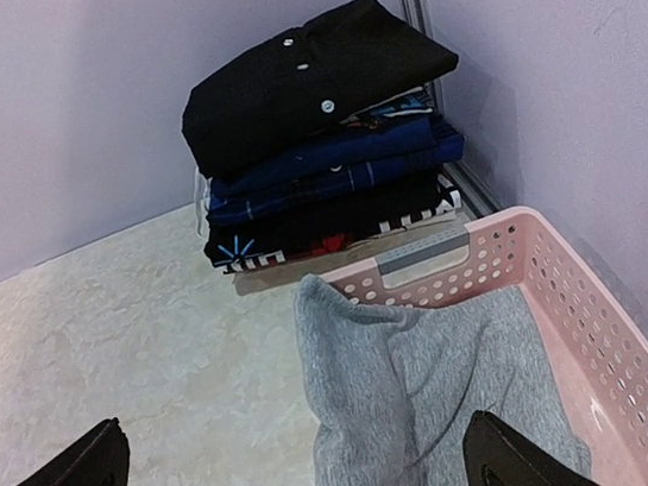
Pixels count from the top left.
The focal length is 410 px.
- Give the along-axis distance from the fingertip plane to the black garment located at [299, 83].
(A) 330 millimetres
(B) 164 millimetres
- A
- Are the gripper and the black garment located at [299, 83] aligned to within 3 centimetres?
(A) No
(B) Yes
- A
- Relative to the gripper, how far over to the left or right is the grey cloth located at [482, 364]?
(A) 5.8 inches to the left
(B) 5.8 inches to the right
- B
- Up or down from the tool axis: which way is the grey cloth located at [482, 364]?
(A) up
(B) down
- B
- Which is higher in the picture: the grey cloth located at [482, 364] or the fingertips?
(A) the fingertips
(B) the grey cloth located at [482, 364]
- B
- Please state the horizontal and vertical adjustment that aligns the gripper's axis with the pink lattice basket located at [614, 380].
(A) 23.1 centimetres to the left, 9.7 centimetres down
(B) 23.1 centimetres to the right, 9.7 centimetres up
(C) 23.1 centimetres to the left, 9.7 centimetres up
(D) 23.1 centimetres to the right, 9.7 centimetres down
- D
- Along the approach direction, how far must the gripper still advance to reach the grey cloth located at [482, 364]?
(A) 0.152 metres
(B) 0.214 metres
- A
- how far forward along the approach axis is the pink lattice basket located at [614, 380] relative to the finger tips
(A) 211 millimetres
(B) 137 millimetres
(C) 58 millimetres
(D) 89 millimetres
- D
